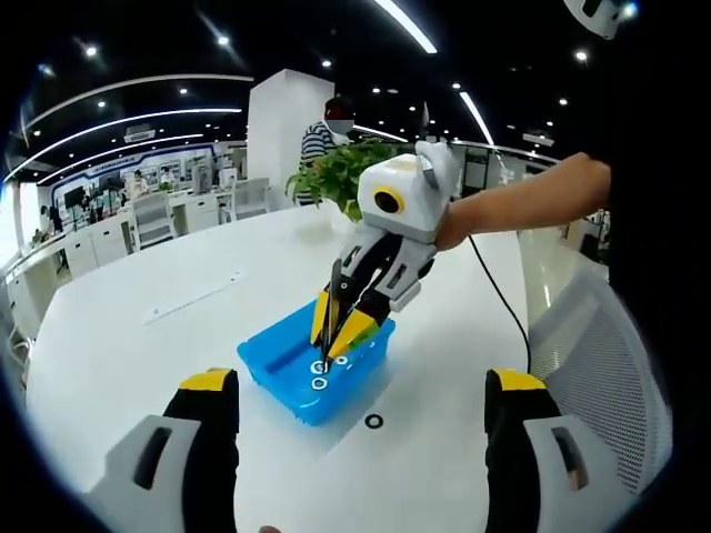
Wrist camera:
Operator: closer to camera: point (501, 289) or point (287, 138)?
Robot: point (501, 289)
Operator: Roughly how far is point (332, 76) from the dark washer at (376, 420) in the actual scene in inches? Just the number.
Robot: 168
